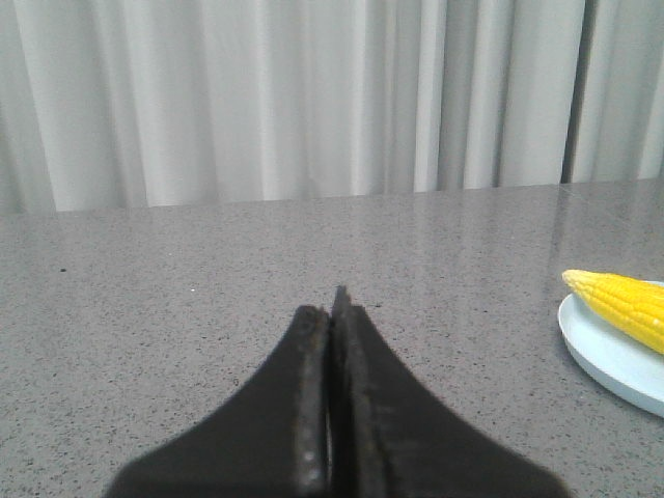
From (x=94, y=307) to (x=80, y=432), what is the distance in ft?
0.573

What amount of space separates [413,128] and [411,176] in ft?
0.255

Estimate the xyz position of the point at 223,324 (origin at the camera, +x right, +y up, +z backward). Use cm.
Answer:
(-9.8, -8.8, -45.7)

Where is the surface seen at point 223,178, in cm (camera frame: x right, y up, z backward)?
(-17.1, 7.3, -79.4)

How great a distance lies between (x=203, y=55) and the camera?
2.389 feet

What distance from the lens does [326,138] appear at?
0.784m

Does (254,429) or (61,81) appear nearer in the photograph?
(254,429)

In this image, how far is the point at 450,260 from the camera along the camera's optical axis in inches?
22.36

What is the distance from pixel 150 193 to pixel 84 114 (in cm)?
14.1

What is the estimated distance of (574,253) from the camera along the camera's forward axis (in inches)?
22.75

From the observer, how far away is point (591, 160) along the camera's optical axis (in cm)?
83.7

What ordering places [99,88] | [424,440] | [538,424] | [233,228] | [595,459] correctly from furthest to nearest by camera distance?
[99,88]
[233,228]
[538,424]
[595,459]
[424,440]

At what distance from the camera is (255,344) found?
0.427 m

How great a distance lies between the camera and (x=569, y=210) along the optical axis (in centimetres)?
71.1

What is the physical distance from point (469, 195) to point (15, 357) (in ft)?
2.008

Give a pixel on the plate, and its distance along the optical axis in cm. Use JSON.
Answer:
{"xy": [612, 354], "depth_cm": 39.4}

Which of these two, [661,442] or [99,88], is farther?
[99,88]

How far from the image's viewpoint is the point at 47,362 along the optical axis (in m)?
0.411
